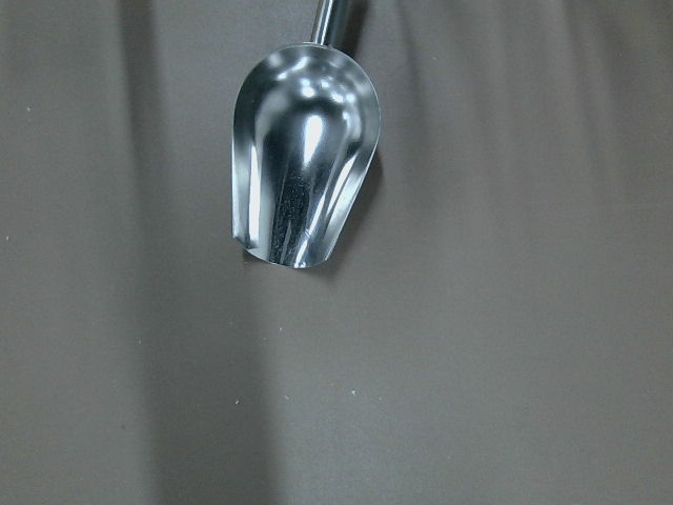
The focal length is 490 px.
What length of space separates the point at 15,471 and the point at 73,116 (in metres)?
0.261

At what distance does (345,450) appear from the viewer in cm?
34.9

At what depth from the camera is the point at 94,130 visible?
35.6cm

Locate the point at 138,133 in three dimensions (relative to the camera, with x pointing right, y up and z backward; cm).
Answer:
(-14.6, 8.6, -35.6)

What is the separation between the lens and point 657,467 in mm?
349

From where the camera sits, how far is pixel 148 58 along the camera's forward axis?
357 mm

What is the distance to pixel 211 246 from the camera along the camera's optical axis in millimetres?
354

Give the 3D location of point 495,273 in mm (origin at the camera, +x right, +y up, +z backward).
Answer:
(114, -16, -352)

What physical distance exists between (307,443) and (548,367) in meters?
0.182

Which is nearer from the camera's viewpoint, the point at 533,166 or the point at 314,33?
the point at 314,33

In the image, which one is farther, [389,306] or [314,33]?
[389,306]

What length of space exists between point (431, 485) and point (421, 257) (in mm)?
164

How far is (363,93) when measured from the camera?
0.316 metres

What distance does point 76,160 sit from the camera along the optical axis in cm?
35.5

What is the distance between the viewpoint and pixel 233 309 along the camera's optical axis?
1.154 ft

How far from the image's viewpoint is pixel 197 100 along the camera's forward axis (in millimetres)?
357

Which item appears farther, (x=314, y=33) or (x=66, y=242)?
(x=66, y=242)

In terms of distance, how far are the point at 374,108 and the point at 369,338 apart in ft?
0.522

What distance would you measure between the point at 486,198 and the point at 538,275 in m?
0.067

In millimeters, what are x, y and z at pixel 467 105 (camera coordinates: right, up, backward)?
(95, 106, -356)

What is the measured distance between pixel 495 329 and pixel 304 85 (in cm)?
21.7
